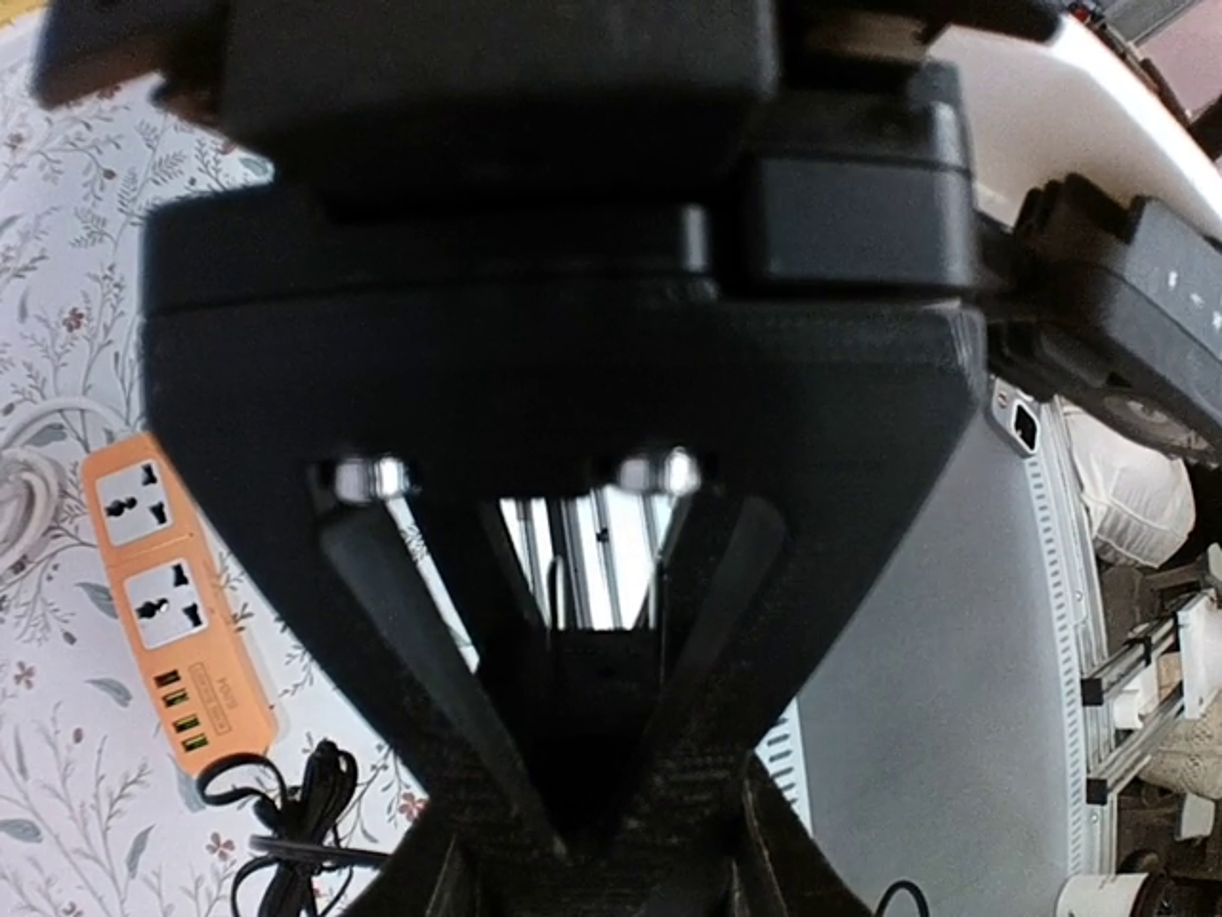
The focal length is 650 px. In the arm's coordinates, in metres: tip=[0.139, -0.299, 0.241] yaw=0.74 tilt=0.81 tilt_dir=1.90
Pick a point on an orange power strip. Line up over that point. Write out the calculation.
Orange power strip: at (176, 616)
Spot straight below the gripper: (423, 680)
Error right in the picture ≈ -0.121 m
Error up in the picture ≈ 0.022 m
Picture right, in the arm's axes = (cos(yaw), sin(yaw)) = (cos(0.74), sin(0.74)) = (0.738, 0.674)
Picture up, in the arm's axes = (-sin(yaw), cos(yaw)) = (-0.674, 0.738)
Move = error right × picture right + error up × picture up = -0.121 × (0.738, 0.674) + 0.022 × (-0.674, 0.738) = (-0.104, -0.065) m
Goal = tip + move = (0.139, -0.299) + (-0.104, -0.065) = (0.035, -0.364) m
Distance to move = √((-0.104)² + (-0.065)²) = 0.123 m
Already lined up (within 0.02 m)? 0.123 ≥ 0.02, so no
